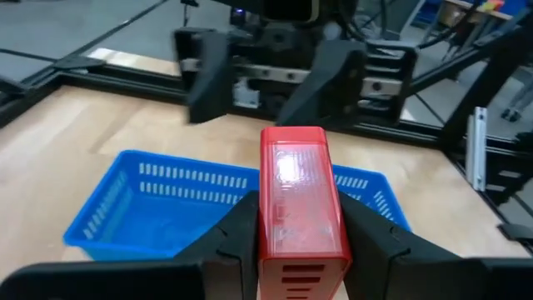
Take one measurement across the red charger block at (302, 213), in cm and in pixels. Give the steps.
True span ≈ 2.5 cm
Opposite edges: (260, 213), (341, 213)
Span in pixels = 341 − 260 = 81 px
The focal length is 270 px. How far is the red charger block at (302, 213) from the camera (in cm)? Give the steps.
Distance from the camera = focal length × true span ÷ span in pixels = 270 × 2.5 ÷ 81 = 8.3 cm
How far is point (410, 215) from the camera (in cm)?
37.7
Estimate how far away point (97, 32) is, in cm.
273.8
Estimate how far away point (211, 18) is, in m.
3.193
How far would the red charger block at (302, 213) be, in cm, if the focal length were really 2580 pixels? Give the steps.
Distance from the camera = focal length × true span ÷ span in pixels = 2580 × 2.5 ÷ 81 = 79.6 cm
